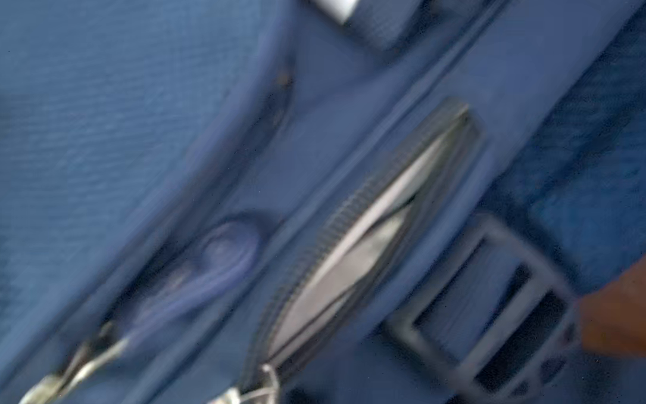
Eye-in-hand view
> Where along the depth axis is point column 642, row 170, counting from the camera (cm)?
Roughly 11.2 cm.
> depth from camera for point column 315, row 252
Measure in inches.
About 3.3 in.
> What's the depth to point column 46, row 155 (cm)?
Approximately 5.8 cm.
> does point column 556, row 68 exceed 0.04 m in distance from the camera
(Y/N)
Y.
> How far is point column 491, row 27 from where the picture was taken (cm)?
It's roughly 9.6 cm from the lens.
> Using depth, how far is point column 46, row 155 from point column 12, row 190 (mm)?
That's roughly 8 mm.
